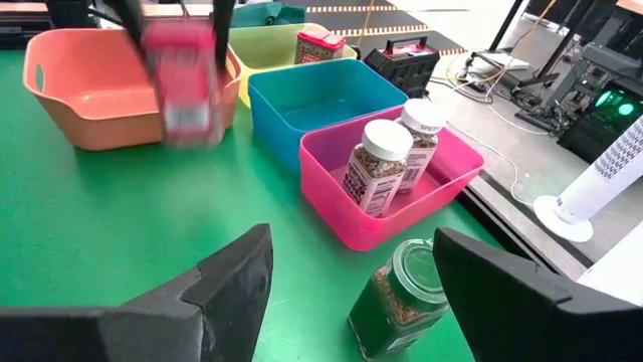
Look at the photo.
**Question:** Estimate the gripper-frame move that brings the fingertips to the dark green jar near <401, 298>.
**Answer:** 3.7 cm right, 8.4 cm down, 7.0 cm forward

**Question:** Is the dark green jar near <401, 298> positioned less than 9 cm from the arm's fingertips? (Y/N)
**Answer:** N

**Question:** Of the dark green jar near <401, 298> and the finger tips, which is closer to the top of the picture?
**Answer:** the finger tips

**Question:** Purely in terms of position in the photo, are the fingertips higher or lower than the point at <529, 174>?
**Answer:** lower

